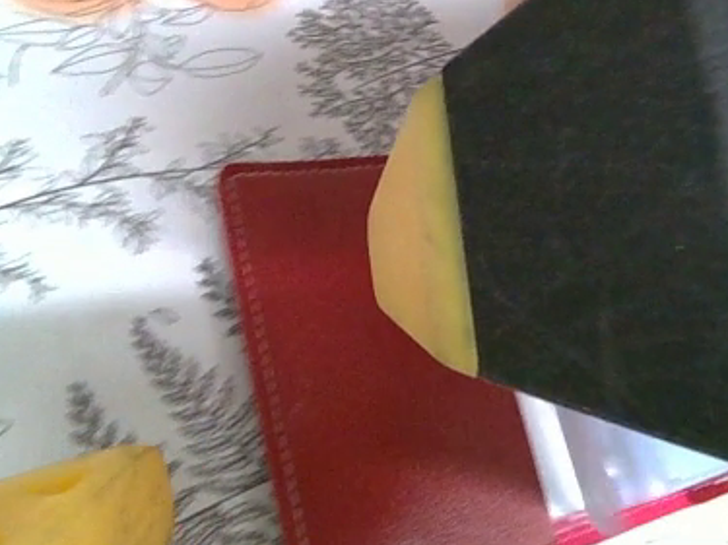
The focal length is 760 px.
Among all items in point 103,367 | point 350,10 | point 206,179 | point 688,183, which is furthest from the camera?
point 350,10

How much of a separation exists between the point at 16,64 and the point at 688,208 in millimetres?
169

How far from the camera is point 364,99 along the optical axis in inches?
8.20

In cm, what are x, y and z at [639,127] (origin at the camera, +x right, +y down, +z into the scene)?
(2.8, -1.5, 7.3)

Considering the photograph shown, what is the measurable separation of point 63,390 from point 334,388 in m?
0.056

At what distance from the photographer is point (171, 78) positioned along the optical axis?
19.6cm

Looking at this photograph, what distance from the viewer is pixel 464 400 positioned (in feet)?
0.595

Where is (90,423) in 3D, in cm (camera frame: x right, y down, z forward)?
(-5.5, 3.0, 16.4)

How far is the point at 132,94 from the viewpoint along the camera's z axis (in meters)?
0.191

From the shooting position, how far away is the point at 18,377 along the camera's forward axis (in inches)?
6.44

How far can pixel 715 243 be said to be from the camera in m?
0.068

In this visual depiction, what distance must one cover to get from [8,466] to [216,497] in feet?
0.131

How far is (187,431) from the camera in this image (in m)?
0.168

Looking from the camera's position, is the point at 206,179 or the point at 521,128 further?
the point at 206,179

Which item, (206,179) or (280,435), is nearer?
(280,435)

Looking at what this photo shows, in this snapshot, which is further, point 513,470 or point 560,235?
point 513,470

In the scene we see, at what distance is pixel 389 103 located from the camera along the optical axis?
21.0 centimetres

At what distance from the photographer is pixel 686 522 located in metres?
0.189

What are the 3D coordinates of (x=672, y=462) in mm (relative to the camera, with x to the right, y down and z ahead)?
(70, 43, 168)

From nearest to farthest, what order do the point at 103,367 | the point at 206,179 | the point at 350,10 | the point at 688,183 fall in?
the point at 688,183 < the point at 103,367 < the point at 206,179 < the point at 350,10

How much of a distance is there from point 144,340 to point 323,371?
3.9 centimetres

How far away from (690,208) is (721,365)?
0.049 ft
